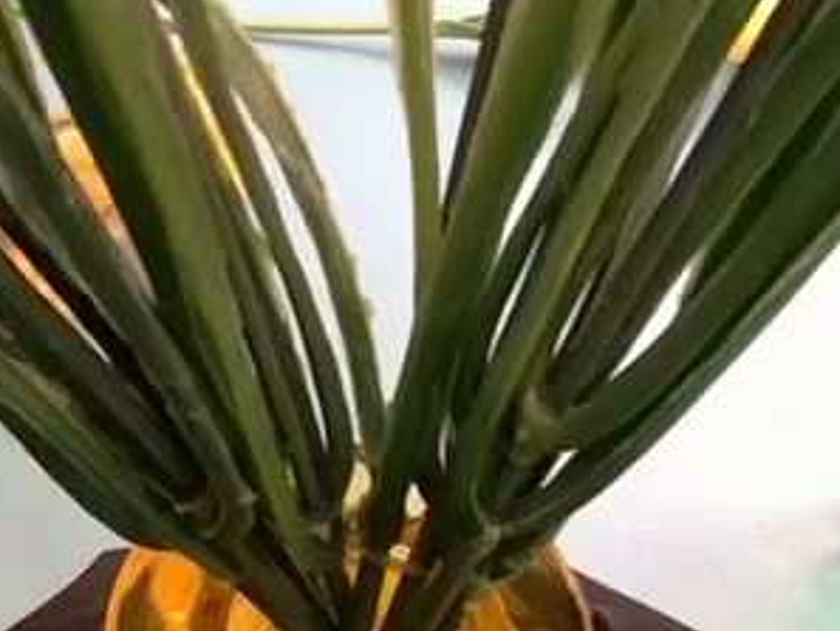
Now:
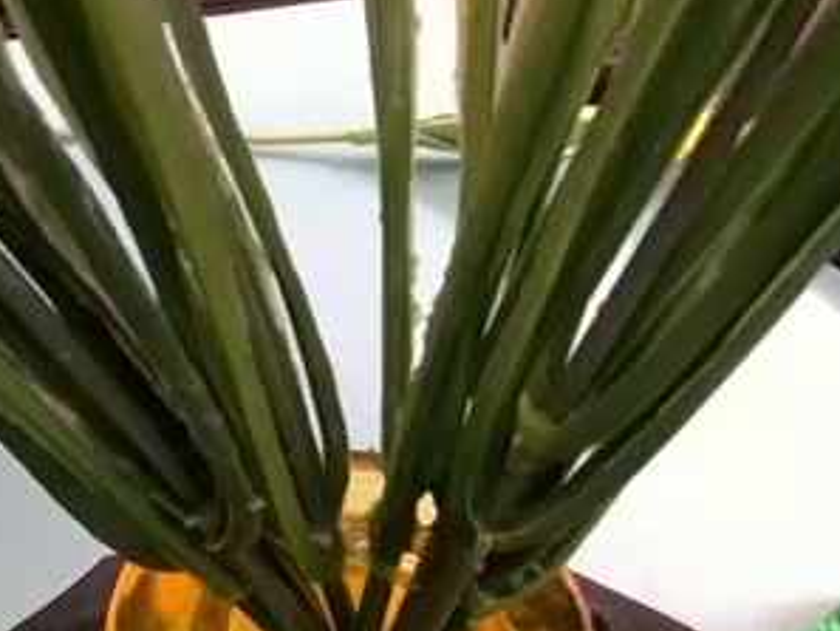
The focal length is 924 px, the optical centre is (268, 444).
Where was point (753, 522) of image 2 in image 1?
[811, 410]
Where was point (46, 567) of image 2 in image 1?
hidden
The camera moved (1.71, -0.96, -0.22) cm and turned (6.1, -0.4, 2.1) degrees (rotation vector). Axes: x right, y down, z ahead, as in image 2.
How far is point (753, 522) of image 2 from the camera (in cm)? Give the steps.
Match in image 1: (811, 410)
Lens distortion: small
Corrected for the turn = (811, 410) rotated by (-6.1, 0.4, -2.1) degrees = (820, 488)
Parallax in x = 820 - 753 = 67 px
Pixels from centre = 820 - 268 = 552 px
Depth = (focal length * move right - pixels from centre * move ahead) / parallax = (924 * 1.71 - 552 * (-0.22)) / 67 = (1580.04 - (-121.44)) / 67 = 1701.48 / 67 = 25.4 cm
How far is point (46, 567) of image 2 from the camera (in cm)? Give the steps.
Match in image 1: hidden, so can't triangulate
Depth by eye ~ 22.5 cm
